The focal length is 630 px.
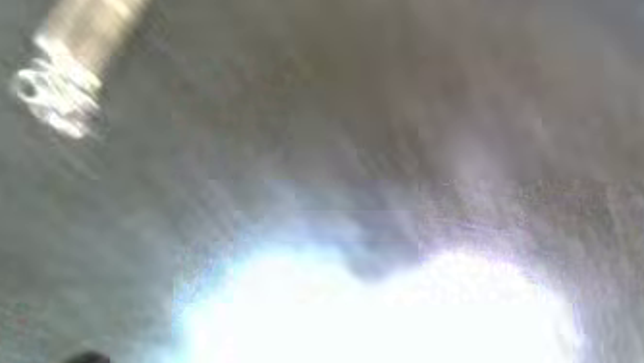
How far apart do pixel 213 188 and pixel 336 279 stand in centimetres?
7.6

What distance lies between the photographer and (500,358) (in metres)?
0.315

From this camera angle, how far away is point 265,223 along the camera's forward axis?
0.321 metres

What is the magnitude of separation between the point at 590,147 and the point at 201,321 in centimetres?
21.8

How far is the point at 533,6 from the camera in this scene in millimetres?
315

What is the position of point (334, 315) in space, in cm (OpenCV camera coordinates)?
(0.8, 6.7, 31.9)

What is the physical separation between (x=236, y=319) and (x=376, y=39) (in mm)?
158

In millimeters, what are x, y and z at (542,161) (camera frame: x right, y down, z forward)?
(116, -11, 314)

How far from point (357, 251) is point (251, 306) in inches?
2.32

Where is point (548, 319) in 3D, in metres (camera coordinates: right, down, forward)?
(0.118, 0.072, 0.314)

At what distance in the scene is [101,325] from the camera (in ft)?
1.062

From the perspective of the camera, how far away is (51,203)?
0.324 meters

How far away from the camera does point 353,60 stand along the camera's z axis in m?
0.319

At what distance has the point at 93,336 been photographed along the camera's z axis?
1.063 feet

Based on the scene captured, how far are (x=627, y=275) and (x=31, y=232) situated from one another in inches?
11.83

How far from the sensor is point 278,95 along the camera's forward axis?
0.320 metres

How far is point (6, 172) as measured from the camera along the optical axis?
0.325 m

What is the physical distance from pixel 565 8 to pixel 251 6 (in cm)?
16.4
